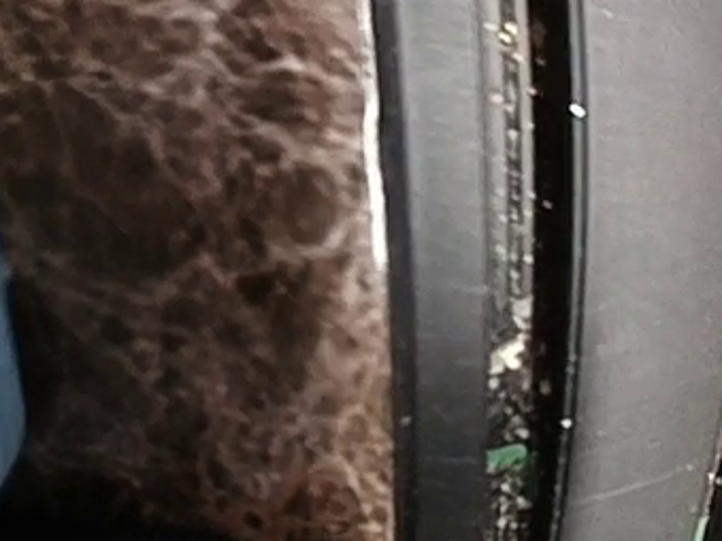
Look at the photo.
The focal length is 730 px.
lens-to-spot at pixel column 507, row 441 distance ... 84 mm
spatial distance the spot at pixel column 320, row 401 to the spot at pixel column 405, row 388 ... 9 mm
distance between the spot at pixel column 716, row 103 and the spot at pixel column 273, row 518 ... 67 mm
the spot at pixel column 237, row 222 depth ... 71 mm
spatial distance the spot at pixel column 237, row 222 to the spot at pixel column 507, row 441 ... 41 mm
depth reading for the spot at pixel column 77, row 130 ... 67 mm
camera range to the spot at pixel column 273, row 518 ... 83 mm
